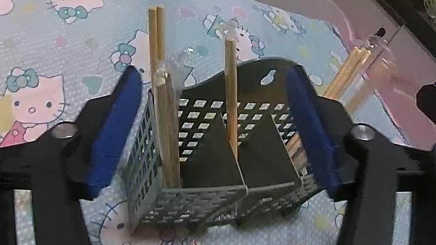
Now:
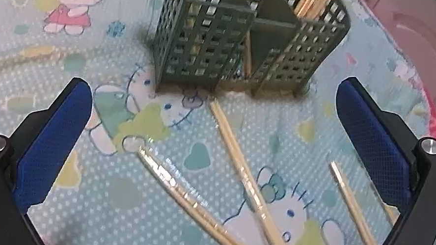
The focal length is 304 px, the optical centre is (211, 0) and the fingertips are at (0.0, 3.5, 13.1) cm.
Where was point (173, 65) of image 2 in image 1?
[149, 218]
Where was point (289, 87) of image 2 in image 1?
[278, 210]
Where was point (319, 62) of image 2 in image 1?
[316, 192]
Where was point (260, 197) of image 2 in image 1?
out of view
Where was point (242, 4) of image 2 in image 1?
[232, 181]
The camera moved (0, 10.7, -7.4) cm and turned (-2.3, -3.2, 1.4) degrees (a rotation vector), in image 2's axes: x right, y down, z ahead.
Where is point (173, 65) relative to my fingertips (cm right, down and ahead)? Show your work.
Same point in image 1: (149, 218)
Lens distortion: too large to triangulate
Depth by eye ≈ 27.4 cm
Right of the camera ≈ -3.6 cm
Down from the camera ≈ 6.0 cm
From the fingertips = (right, down, depth) - fingertips = (-3.6, 6.0, 27.4) - (0.0, 3.5, 13.1) = (-3.6, 2.5, 14.3) cm
Between the fingers? no
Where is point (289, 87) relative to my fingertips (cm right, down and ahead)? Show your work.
Same point in image 1: (278, 210)
Lens distortion: too large to triangulate
Depth by eye ≈ 33.5 cm
Right of the camera ≈ 9.0 cm
Down from the camera ≈ 10.1 cm
From the fingertips = (right, down, depth) - fingertips = (9.0, 10.1, 33.5) - (0.0, 3.5, 13.1) = (9.0, 6.6, 20.4) cm
Between the fingers? no
